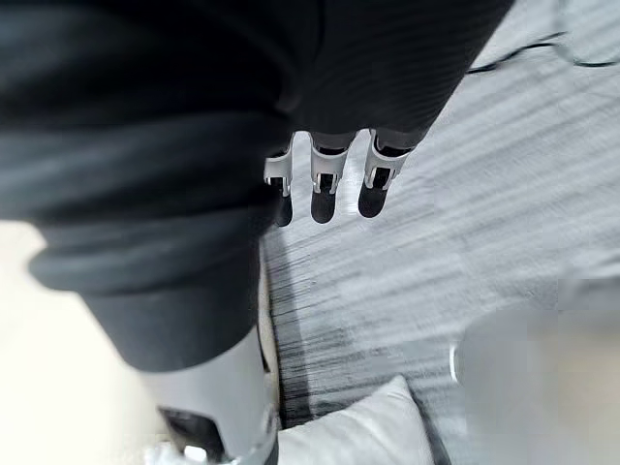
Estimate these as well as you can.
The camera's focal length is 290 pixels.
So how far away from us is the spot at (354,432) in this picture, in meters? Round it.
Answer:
About 0.40 m.
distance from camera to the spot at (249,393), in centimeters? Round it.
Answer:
About 8 cm.
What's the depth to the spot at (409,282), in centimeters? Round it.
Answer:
About 52 cm.
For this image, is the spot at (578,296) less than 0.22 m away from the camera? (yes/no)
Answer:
No.
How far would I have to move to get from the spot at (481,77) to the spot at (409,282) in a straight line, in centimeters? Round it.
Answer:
About 41 cm.
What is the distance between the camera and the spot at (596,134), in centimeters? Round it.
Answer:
About 44 cm.
